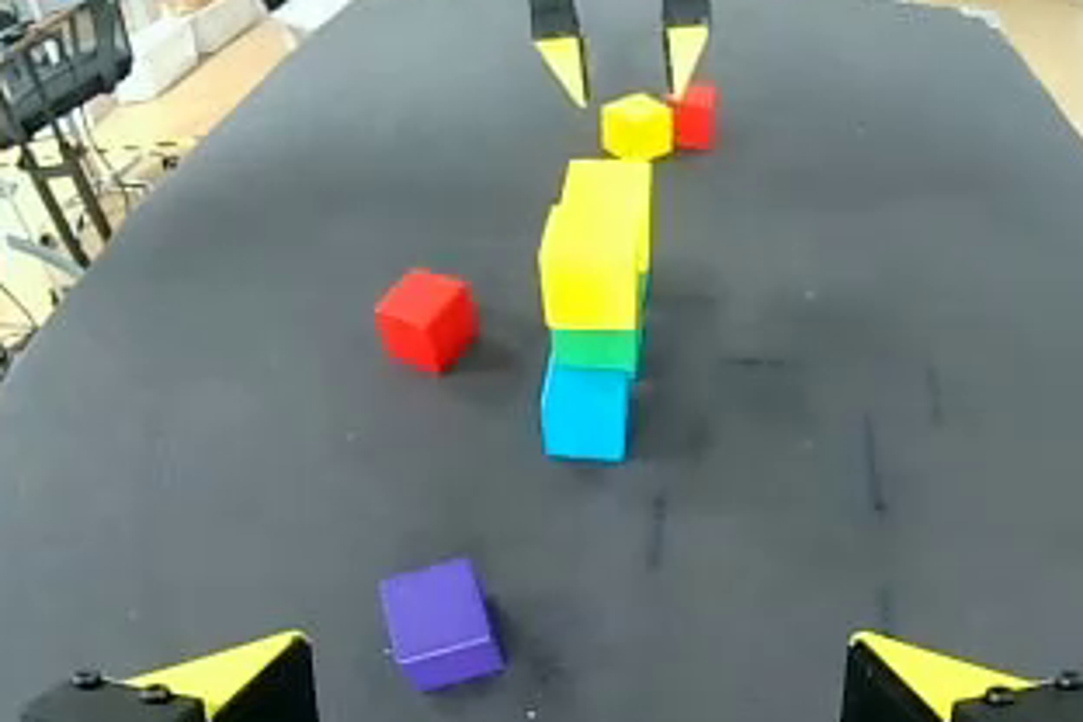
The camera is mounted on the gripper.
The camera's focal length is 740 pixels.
Query: Does the yellow cube near x=588, y=258 measure less than 10 mm from side to side?
(a) Yes (b) No
Result: b
Query: Does the red cube near x=425, y=317 measure less than 20 mm from side to side?
(a) Yes (b) No
Result: b
